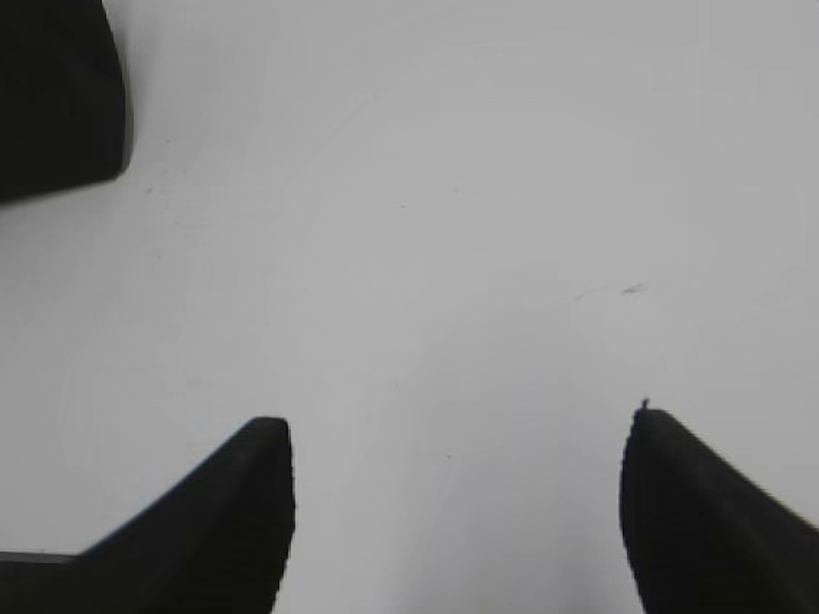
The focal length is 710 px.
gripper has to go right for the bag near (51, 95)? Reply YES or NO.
NO
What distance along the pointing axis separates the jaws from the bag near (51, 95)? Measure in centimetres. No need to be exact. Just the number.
32
